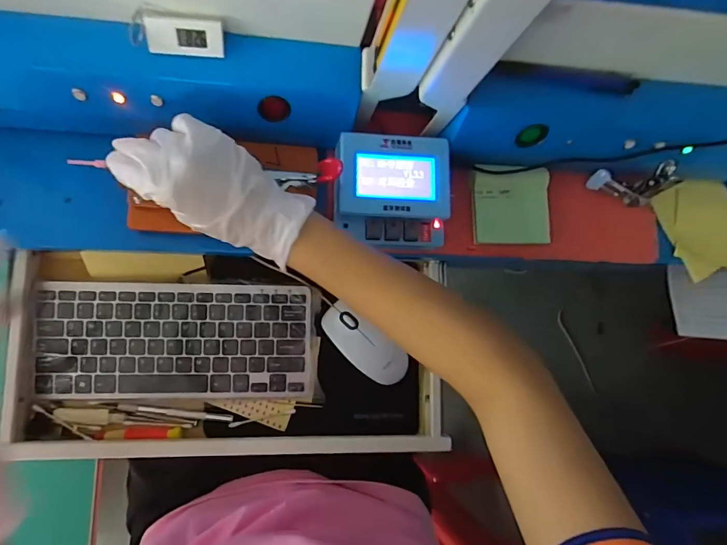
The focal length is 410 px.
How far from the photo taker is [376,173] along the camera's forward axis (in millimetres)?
373

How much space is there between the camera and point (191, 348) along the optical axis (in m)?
0.415

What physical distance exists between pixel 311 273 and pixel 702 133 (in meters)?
0.368

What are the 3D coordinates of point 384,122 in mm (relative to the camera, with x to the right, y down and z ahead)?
(17, -143, 398)

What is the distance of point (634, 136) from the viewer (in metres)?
0.399

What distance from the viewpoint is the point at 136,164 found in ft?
0.876

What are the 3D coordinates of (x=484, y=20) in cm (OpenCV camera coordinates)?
(7.0, -15.0, 25.6)

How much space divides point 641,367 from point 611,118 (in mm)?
961

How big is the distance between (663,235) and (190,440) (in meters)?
0.530

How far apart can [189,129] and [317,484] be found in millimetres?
356

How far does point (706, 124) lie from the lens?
39.6 centimetres

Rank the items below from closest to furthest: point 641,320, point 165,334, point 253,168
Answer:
1. point 253,168
2. point 165,334
3. point 641,320

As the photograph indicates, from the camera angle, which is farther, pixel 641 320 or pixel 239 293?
pixel 641 320

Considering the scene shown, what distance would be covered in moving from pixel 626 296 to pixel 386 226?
0.883m

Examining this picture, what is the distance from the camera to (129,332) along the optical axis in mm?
401

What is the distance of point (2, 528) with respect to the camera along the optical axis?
0.204 m

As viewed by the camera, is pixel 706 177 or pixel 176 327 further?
pixel 706 177

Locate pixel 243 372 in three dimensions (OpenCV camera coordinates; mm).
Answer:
(-129, 106, 427)

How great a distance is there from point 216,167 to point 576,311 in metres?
1.077

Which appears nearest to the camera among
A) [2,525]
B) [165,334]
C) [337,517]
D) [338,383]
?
[2,525]

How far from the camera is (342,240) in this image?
1.031ft

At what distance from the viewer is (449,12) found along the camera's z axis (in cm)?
26.2

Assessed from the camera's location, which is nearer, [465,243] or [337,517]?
[337,517]
